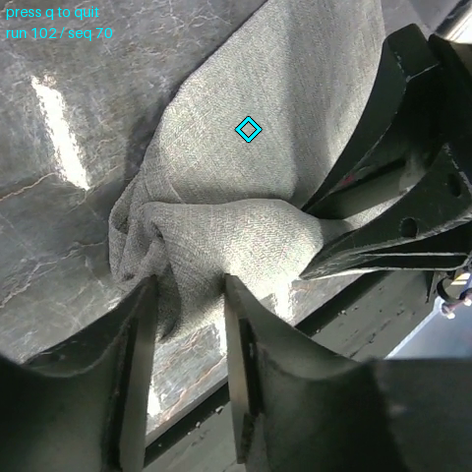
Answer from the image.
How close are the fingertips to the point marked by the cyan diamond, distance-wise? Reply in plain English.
Distance from the claw tips to the point marked by the cyan diamond is estimated at 8 centimeters.
